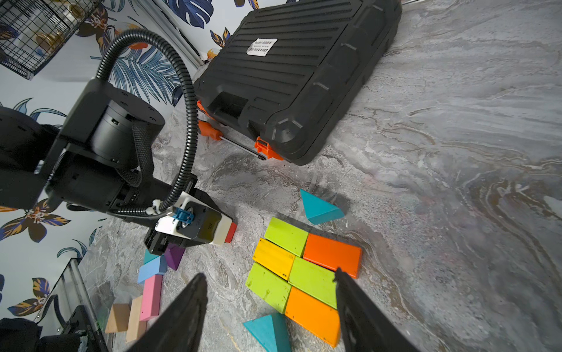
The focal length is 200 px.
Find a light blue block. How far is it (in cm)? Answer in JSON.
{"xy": [320, 211], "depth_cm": 23.1}
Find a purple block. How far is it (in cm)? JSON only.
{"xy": [174, 253], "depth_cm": 34.9}
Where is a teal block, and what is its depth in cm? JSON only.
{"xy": [268, 328], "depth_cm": 21.0}
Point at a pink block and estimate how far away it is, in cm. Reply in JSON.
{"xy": [153, 282], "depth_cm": 34.6}
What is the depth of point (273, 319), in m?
0.213
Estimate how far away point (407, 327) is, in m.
0.177
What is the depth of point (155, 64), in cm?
67.8
